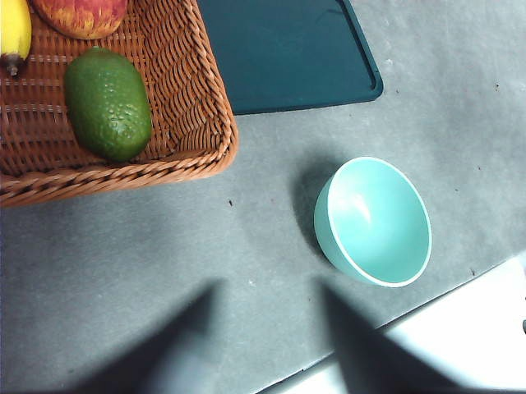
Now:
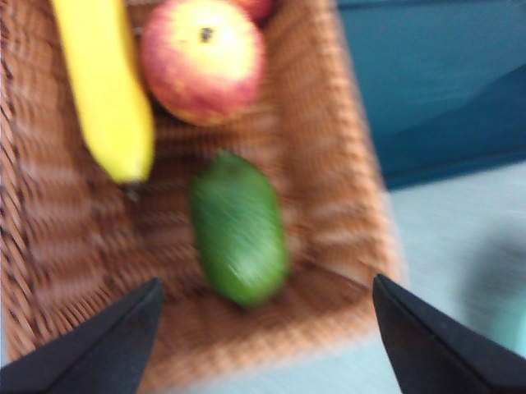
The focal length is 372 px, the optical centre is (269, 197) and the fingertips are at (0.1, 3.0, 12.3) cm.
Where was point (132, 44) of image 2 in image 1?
out of view
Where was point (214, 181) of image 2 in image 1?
[88, 59]
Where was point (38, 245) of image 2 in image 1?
out of view
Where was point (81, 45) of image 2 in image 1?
out of view
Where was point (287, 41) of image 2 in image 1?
out of view
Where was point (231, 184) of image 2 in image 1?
[103, 61]
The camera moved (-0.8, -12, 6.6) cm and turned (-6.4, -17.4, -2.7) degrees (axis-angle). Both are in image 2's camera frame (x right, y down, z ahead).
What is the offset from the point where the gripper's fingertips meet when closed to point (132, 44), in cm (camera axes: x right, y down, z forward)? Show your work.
Match in image 1: out of view, so can't triangulate
Estimated depth ≈ 22.8 cm
Right of the camera = (x - centre x) * depth / focal length = (132 - 269) * 22.8 / 372 = -8.4 cm
Down from the camera = (y - centre y) * depth / focal length = (44 - 197) * 22.8 / 372 = -9.4 cm
Offset = (right, down, depth) - fingertips = (-8.4, -9.4, 22.8) - (0.1, 3.0, 12.3) = (-8.5, -12.4, 10.5) cm
Between the fingers? no
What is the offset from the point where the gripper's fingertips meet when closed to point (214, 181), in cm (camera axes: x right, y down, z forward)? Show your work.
Match in image 1: (88, 59)
Lens distortion: small
Without the rotation = (88, 59) rotated by (6.4, 17.4, 2.7) degrees = (215, 19)
Parallax in y = 19 - 181 = -162 px
Pixels from centre = 19 - 197 = -178 px
Depth = (focal length * move down - pixels from centre * move ahead) / parallax = (372 * (-12) - (-178) * 6.6) / (-162) = (-4464 - (-1174.8)) / (-162) = -3289.2 / (-162) = 20.3 cm
Right of the camera = (x - centre x) * depth / focal length = (214 - 269) * 20.3 / 372 = -3.0 cm
Down from the camera = (y - centre y) * depth / focal length = (181 - 197) * 20.3 / 372 = -0.9 cm
Offset = (right, down, depth) - fingertips = (-3.0, -0.9, 20.3) - (0.1, 3.0, 12.3) = (-3.1, -3.9, 8.0) cm
Between the fingers? no
